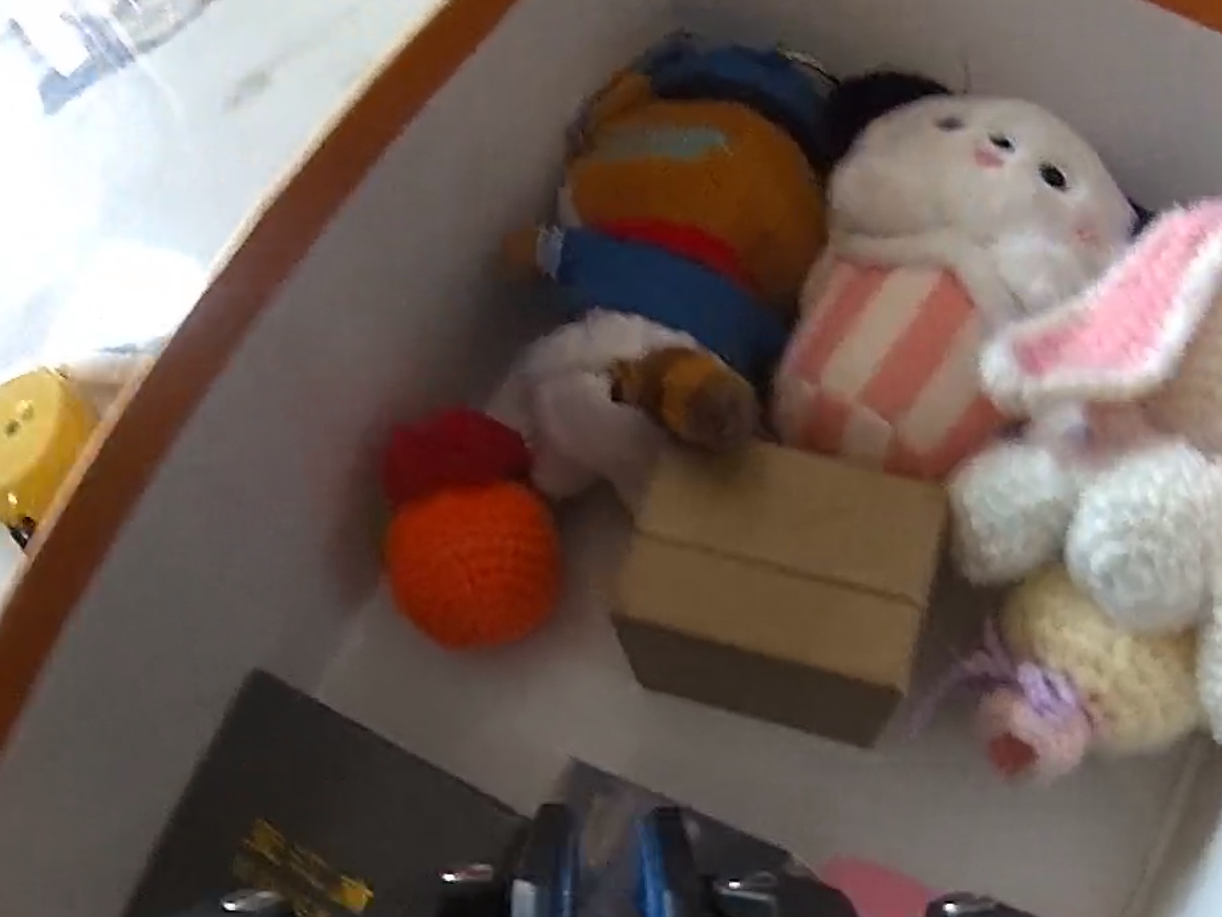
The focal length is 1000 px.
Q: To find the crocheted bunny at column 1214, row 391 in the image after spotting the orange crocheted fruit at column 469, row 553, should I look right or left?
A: right
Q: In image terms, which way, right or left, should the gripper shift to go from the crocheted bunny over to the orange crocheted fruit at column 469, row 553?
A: left
